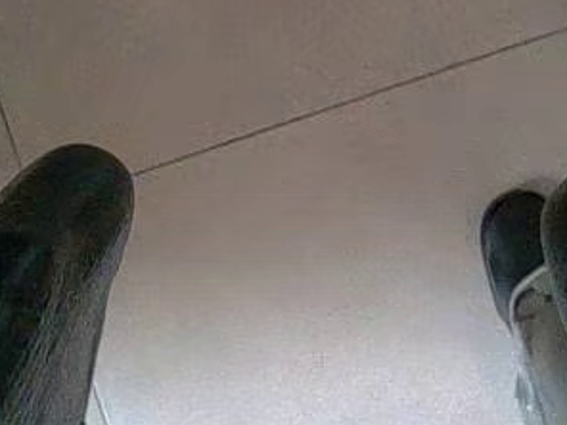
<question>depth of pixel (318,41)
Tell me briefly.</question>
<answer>From the lens, pixel (318,41) is about 625mm away.</answer>
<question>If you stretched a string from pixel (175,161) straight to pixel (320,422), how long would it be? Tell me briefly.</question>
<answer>Taking depth into account, pixel (175,161) and pixel (320,422) are 249mm apart.</answer>
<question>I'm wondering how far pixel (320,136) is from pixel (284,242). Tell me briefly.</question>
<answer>A string stretched from pixel (284,242) to pixel (320,136) would measure 92mm.</answer>
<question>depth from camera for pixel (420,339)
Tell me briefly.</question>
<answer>The distance from the camera to pixel (420,339) is 643mm.</answer>
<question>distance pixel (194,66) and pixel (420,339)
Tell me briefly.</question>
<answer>The distance separating pixel (194,66) and pixel (420,339) is roughly 291mm.</answer>
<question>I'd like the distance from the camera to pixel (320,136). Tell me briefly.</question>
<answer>In camera coordinates, pixel (320,136) has a depth of 630mm.</answer>
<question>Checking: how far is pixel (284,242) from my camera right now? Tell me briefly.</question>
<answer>Pixel (284,242) is at a depth of 646mm.</answer>
